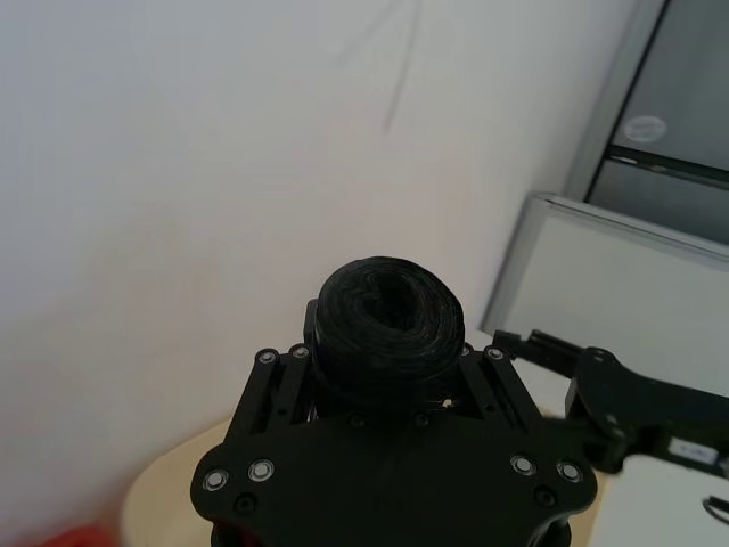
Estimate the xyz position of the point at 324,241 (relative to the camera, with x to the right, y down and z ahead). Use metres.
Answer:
(-0.032, -0.027, 0.360)

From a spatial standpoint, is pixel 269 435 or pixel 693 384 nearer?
pixel 269 435

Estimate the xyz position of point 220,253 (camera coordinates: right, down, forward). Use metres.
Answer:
(-0.090, -0.014, 0.282)

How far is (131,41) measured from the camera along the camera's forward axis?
0.189 m

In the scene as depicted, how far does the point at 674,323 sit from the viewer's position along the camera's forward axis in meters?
0.677

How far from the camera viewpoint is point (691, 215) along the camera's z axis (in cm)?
77.3

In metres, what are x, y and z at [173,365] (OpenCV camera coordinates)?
(-0.124, 0.059, 0.291)

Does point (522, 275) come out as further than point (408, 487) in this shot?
Yes

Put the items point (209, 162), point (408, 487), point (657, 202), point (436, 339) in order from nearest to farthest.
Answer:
point (408, 487), point (436, 339), point (209, 162), point (657, 202)

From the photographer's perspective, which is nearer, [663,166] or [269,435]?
[269,435]

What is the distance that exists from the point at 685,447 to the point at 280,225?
0.873ft

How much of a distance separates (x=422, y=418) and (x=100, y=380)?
0.679 feet

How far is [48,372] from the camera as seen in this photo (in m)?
0.224

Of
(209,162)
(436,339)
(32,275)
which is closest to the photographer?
(436,339)

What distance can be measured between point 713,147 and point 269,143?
78.8 centimetres

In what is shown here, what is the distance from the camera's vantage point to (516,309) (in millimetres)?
812

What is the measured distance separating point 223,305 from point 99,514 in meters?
0.155

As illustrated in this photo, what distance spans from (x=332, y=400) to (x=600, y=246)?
68.8 cm

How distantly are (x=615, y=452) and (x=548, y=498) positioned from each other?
0.150 metres

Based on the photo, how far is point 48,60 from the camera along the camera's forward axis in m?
0.170

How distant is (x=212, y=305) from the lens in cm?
29.6

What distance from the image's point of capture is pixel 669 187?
0.779 m

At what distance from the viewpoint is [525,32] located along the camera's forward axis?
1.548 feet
